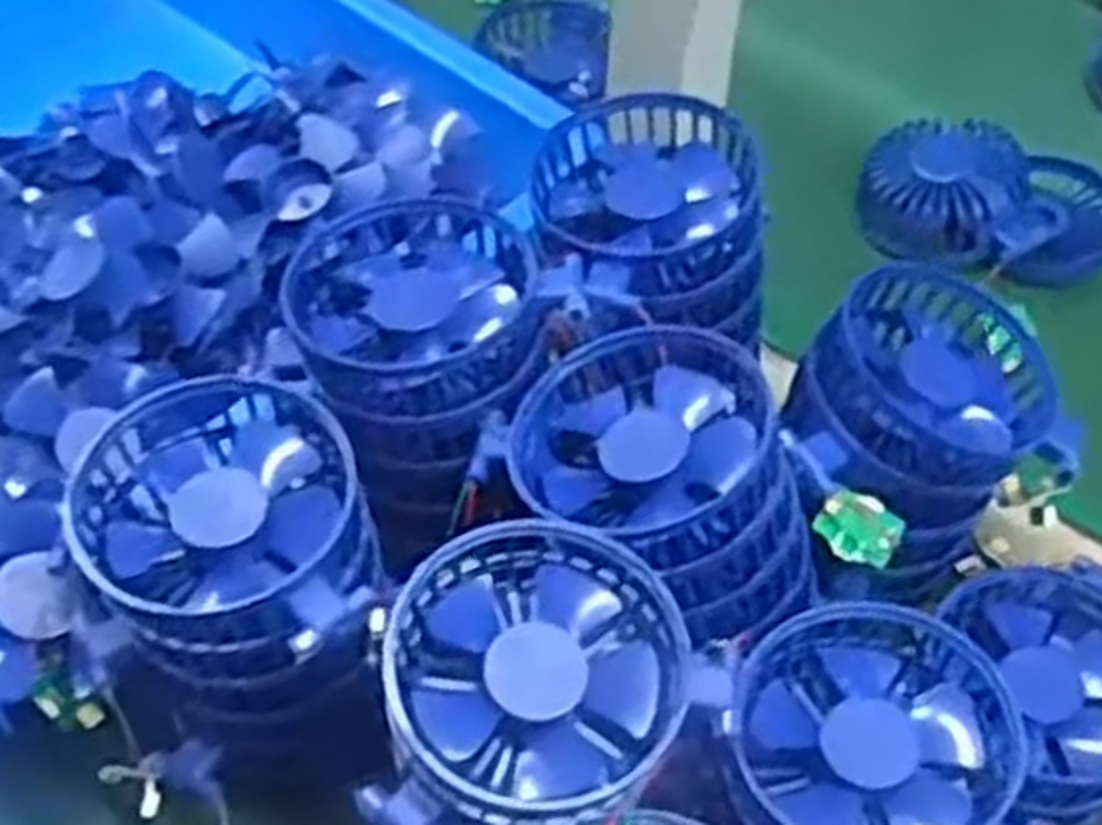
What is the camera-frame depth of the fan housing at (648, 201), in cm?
53.1
